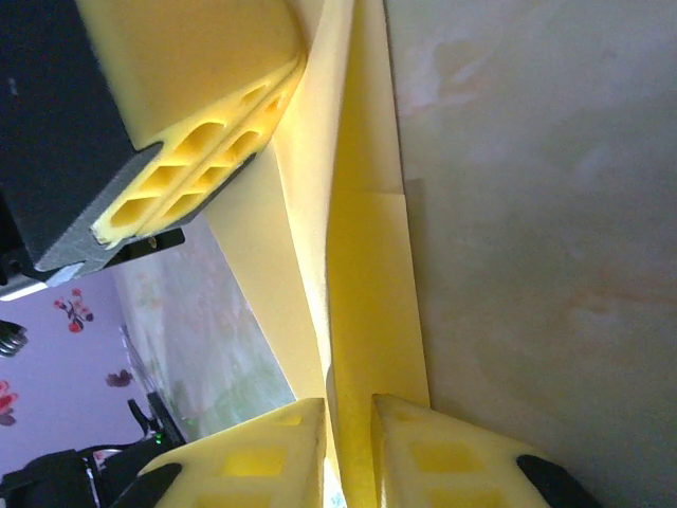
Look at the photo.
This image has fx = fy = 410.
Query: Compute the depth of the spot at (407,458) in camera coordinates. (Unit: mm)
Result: 64mm.
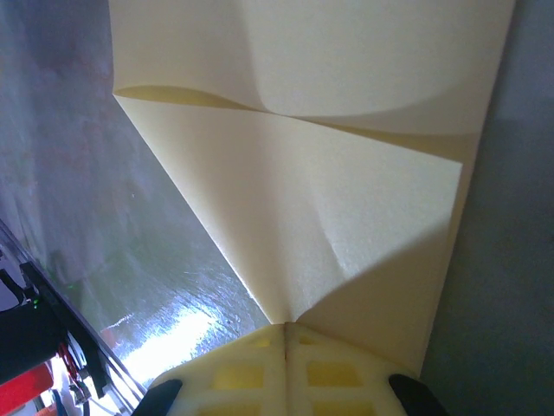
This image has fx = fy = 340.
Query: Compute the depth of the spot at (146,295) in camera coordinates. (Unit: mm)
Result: 164mm.
